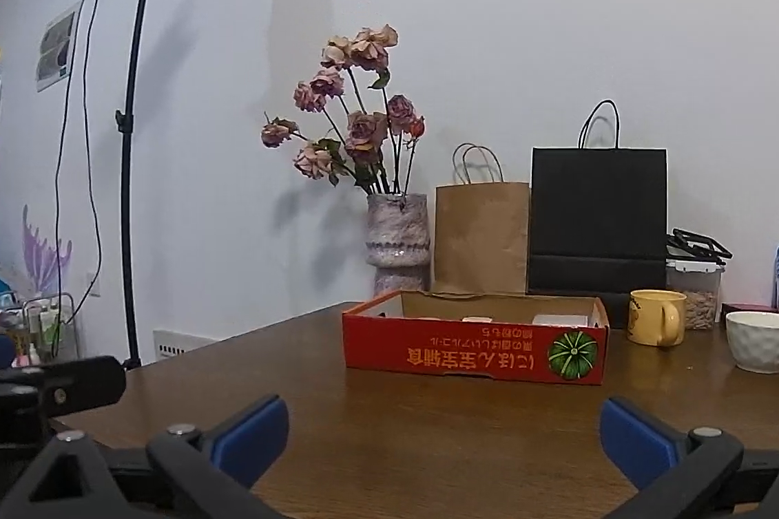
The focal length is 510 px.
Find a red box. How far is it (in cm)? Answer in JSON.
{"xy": [397, 331], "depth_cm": 62.4}
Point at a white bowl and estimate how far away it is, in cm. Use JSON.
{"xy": [764, 341], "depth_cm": 56.9}
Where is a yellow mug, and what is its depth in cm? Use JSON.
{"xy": [657, 312], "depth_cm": 74.8}
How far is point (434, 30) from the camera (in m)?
1.064
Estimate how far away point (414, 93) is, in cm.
109.6
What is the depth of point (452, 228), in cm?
105.3
